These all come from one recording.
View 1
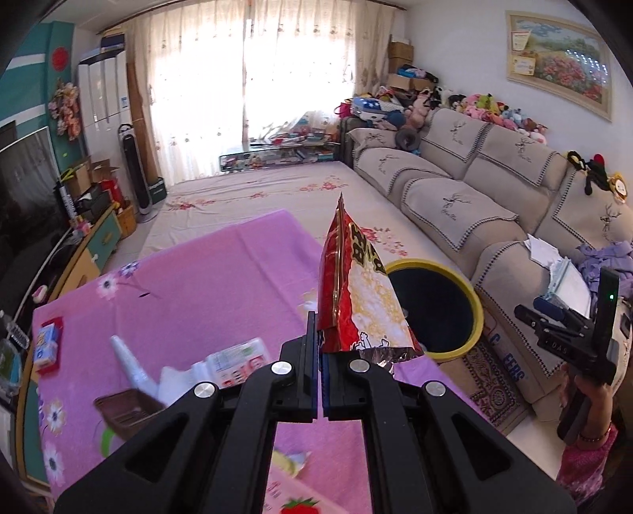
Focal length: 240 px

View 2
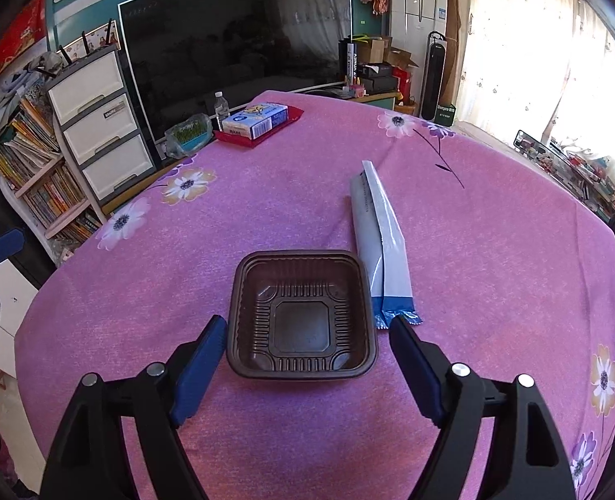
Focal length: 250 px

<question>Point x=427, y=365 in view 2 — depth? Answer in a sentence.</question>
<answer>Point x=427, y=365 in view 2 appears at a camera distance of 0.074 meters.</answer>
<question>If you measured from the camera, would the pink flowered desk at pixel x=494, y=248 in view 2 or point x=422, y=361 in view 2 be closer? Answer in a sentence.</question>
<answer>For the pink flowered desk at pixel x=494, y=248 in view 2 versus point x=422, y=361 in view 2, closer to the camera is point x=422, y=361 in view 2.</answer>
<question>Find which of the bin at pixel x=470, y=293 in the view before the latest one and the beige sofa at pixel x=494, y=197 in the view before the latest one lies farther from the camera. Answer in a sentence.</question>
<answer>Of the pair the bin at pixel x=470, y=293 in the view before the latest one and the beige sofa at pixel x=494, y=197 in the view before the latest one, the one farther out is the beige sofa.</answer>
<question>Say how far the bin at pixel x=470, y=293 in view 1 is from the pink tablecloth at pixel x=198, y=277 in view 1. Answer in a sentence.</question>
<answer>distance from the bin at pixel x=470, y=293 in view 1 to the pink tablecloth at pixel x=198, y=277 in view 1 is roughly 0.505 meters</answer>
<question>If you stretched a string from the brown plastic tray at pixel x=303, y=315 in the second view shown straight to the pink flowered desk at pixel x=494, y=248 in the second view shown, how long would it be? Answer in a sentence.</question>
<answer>The brown plastic tray at pixel x=303, y=315 in the second view shown and the pink flowered desk at pixel x=494, y=248 in the second view shown sit about 0.173 meters from each other.</answer>
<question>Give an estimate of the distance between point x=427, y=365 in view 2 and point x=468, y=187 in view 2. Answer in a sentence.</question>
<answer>From point x=427, y=365 in view 2 to point x=468, y=187 in view 2 it is 0.226 meters.</answer>
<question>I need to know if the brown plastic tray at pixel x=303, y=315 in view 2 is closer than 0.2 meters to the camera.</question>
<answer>Yep.</answer>
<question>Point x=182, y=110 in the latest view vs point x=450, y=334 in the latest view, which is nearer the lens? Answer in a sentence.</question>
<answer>Of point x=182, y=110 in the latest view and point x=450, y=334 in the latest view, the camera is closer to point x=450, y=334 in the latest view.</answer>
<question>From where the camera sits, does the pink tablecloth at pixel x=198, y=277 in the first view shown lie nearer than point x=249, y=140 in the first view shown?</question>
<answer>Yep.</answer>
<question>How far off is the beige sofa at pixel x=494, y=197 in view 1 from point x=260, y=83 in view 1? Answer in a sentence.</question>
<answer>The real-world distance between point x=260, y=83 in view 1 and the beige sofa at pixel x=494, y=197 in view 1 is approximately 2.468 meters.</answer>
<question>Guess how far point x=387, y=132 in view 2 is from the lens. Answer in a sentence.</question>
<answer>Measured from the camera, point x=387, y=132 in view 2 is 0.280 meters away.</answer>
